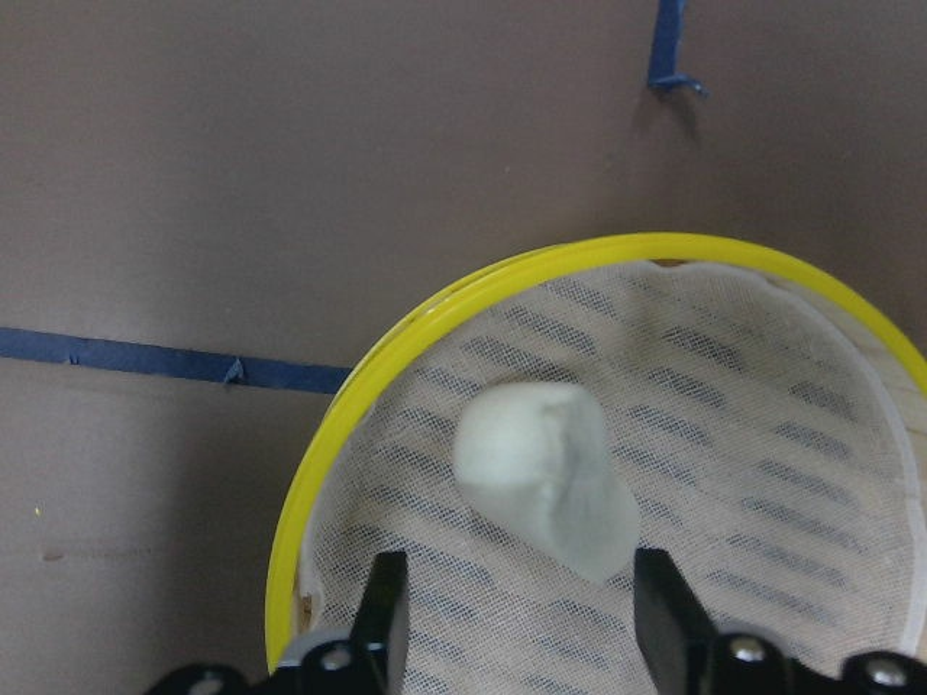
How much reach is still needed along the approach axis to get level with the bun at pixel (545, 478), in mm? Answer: Around 54 mm
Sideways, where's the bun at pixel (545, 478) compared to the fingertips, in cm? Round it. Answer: 1 cm right
